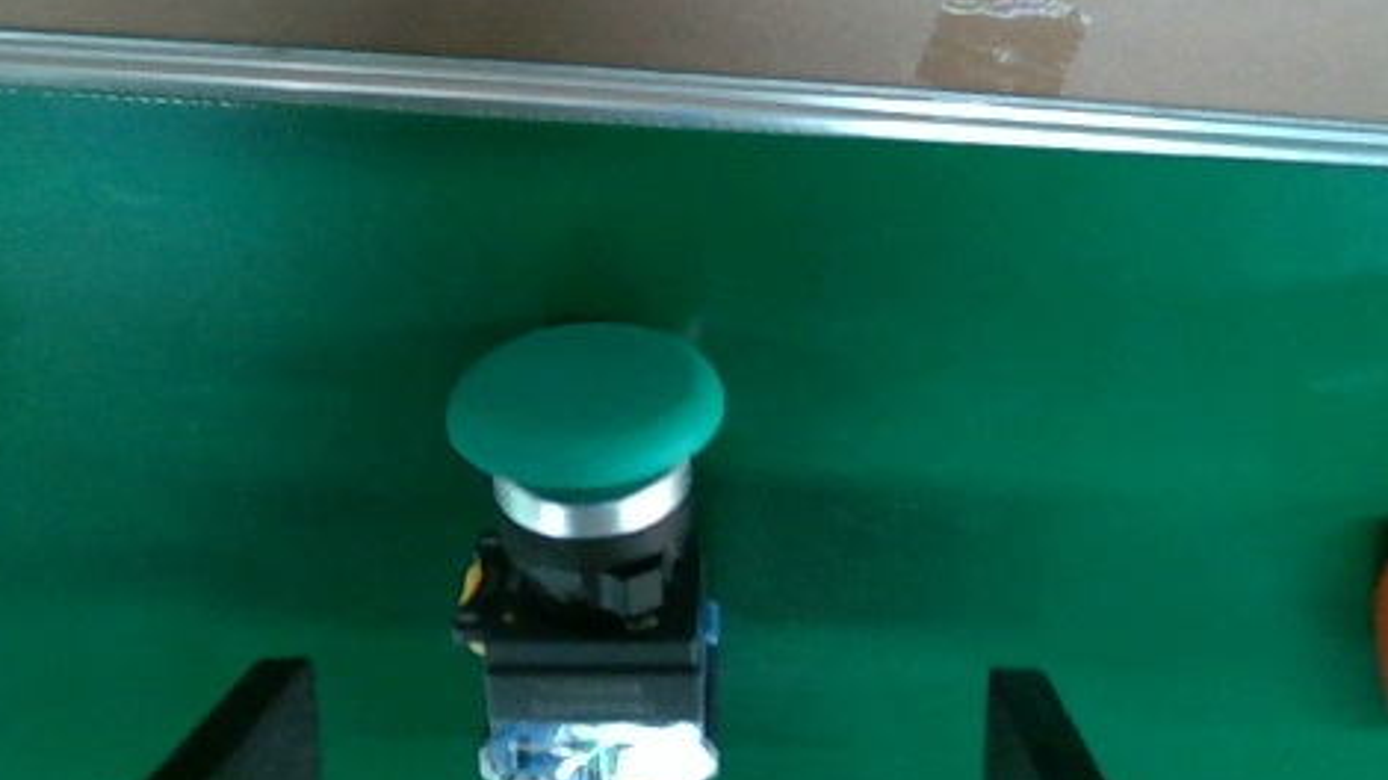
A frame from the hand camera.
1. Measured side to side, is the green-capped button larger than 9 cm? (yes/no)
no
2. Estimate the distance from the camera to the green-capped button.
16.4 cm
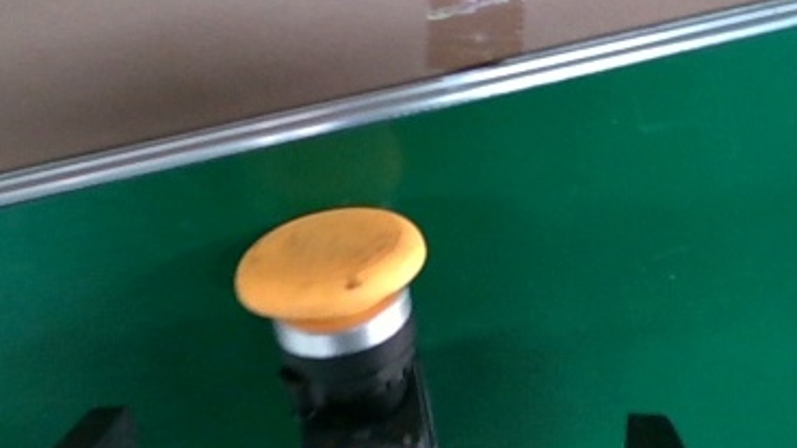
3. Estimate the distance from the camera to the yellow-orange-capped button at (330,269).
17.4 cm
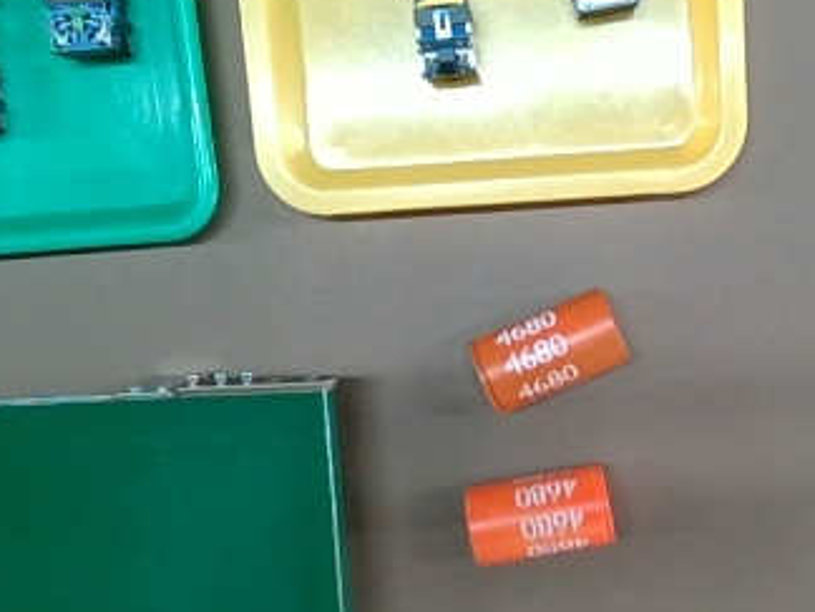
4. Estimate the distance from the camera to the orange cylinder at (564,346).
54.9 cm
